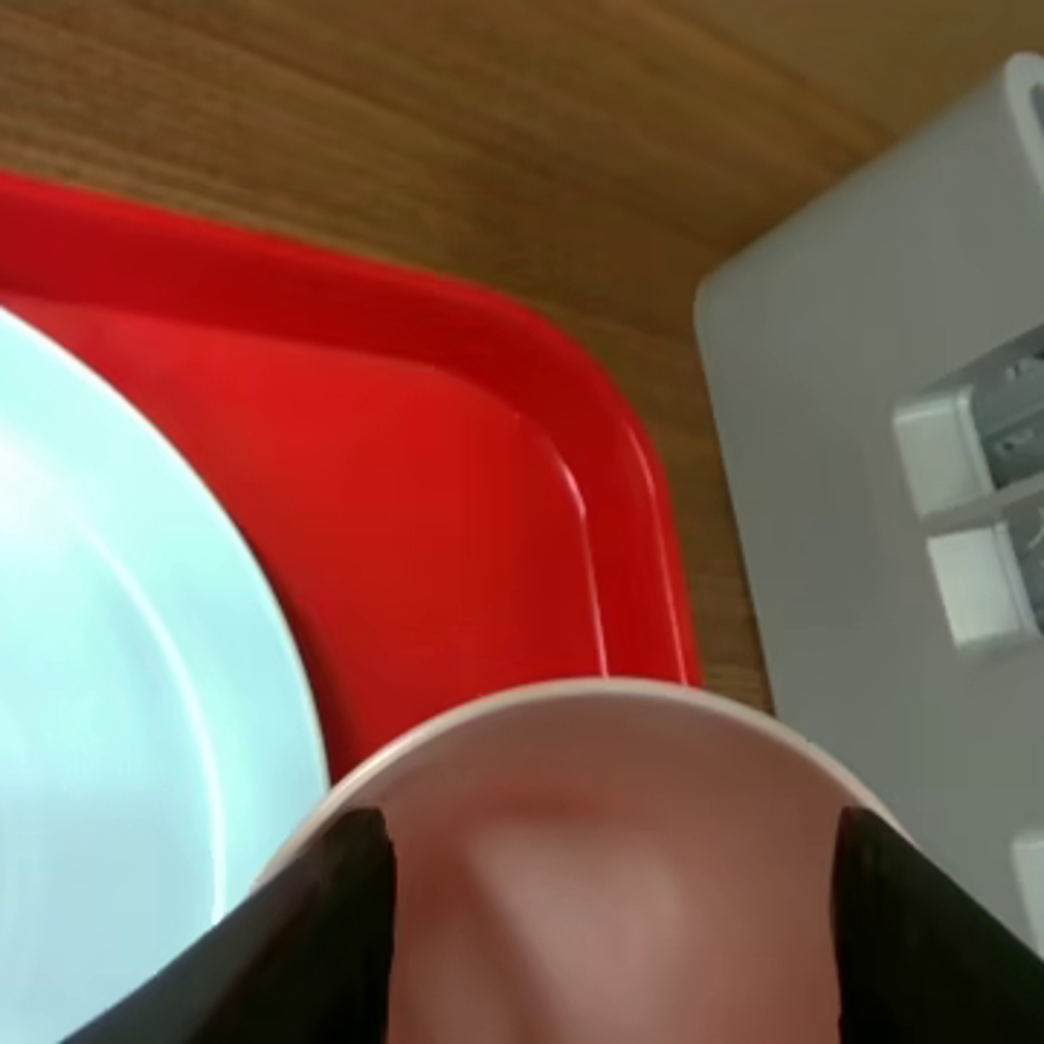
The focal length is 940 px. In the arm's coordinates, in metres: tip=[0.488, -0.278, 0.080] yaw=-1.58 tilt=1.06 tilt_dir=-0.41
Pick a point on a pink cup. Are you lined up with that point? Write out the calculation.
Pink cup: pixel (610, 810)
Spot straight below the gripper: (513, 876)
Gap right in the picture ≈ 0.007 m
Gap up in the picture ≈ 0.007 m
Picture right, in the arm's axes = (cos(yaw), sin(yaw)) = (cos(-1.58), sin(-1.58)) = (-0.009, -1.000)
Picture up, in the arm's axes = (-sin(yaw), cos(yaw)) = (1.000, -0.009)
Move = gap right * picture right + gap up * picture up = 0.007 * (-0.009, -1.000) + 0.007 * (1.000, -0.009) = (0.007, -0.007) m
New position = tip + move = (0.488, -0.278) + (0.007, -0.007) = (0.495, -0.285) m
Length of the move = sqrt(0.007^2 + (-0.007)^2) = 0.010 m
Lined up (within 0.02 m)? 0.010 < 0.02, so yes
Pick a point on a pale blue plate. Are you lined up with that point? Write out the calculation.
Pale blue plate: pixel (13, 752)
Spot straight below the gripper: (513, 876)
Gap right in the picture ≈ -0.052 m
Gap up in the picture ≈ 0.019 m
Picture right, in the arm's axes = (cos(yaw), sin(yaw)) = (cos(-1.58), sin(-1.58)) = (-0.009, -1.000)
Picture up, in the arm's axes = (-sin(yaw), cos(yaw)) = (1.000, -0.009)
Move = gap right * picture right + gap up * picture up = -0.052 * (-0.009, -1.000) + 0.019 * (1.000, -0.009) = (0.019, 0.052) m
New position = tip + move = (0.488, -0.278) + (0.019, 0.052) = (0.507, -0.226) m
Length of the move = sqrt(0.019^2 + 0.052^2) = 0.055 m
Lined up (within 0.02 m)? 0.055 >= 0.02, so no
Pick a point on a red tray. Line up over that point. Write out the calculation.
Red tray: pixel (404, 430)
Spot straight below the gripper: (513, 876)
Gap right in the picture ≈ 0.001 m
Gap up in the picture ≈ 0.095 m
Picture right, in the arm's axes = (cos(yaw), sin(yaw)) = (cos(-1.58), sin(-1.58)) = (-0.009, -1.000)
Picture up, in the arm's axes = (-sin(yaw), cos(yaw)) = (1.000, -0.009)
Move = gap right * picture right + gap up * picture up = 0.001 * (-0.009, -1.000) + 0.095 * (1.000, -0.009) = (0.095, -0.002) m
New position = tip + move = (0.488, -0.278) + (0.095, -0.002) = (0.583, -0.280) m
Length of the move = sqrt(0.095^2 + (-0.002)^2) = 0.095 m
Already lined up (within 0.02 m)? 0.095 >= 0.02, so no
